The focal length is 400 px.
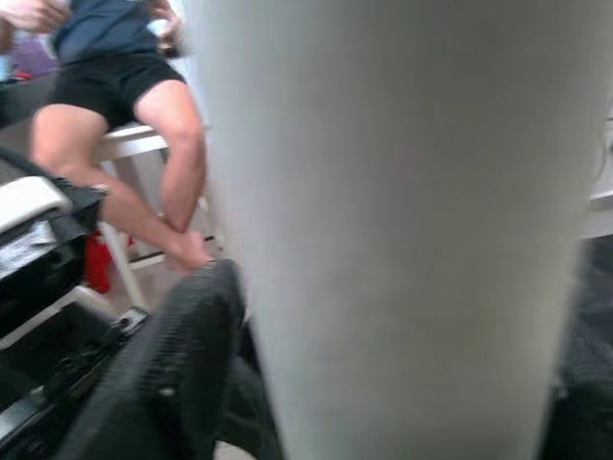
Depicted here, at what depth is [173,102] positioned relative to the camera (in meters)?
0.914

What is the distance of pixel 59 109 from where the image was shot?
871mm

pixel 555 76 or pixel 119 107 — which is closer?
pixel 555 76

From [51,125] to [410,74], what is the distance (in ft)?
3.355

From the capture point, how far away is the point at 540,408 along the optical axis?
60 mm

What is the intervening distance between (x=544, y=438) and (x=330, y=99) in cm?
6.2

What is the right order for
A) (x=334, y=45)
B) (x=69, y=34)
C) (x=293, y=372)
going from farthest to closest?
(x=69, y=34) > (x=293, y=372) > (x=334, y=45)

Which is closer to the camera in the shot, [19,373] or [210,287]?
[210,287]

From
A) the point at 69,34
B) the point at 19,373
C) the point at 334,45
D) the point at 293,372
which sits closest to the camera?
the point at 334,45

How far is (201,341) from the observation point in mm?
69

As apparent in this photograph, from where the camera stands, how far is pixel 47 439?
0.127m

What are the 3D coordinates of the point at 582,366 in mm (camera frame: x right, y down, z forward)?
(42, 21, 60)

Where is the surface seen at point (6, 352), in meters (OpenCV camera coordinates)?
(-0.095, 0.039, 0.126)

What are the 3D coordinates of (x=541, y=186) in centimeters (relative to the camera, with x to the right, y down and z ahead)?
(2.8, -0.5, 4.6)

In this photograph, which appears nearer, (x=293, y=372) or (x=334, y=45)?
(x=334, y=45)

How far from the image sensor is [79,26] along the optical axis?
0.905 metres

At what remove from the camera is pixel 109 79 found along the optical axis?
916mm

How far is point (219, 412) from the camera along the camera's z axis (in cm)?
7.1

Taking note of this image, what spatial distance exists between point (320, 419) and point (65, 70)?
3.597ft

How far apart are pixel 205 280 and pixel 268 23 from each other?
0.054 m

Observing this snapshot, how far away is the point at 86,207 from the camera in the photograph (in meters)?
0.122

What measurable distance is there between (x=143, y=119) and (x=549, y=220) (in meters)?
1.002

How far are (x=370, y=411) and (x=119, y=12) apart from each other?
3.611 ft
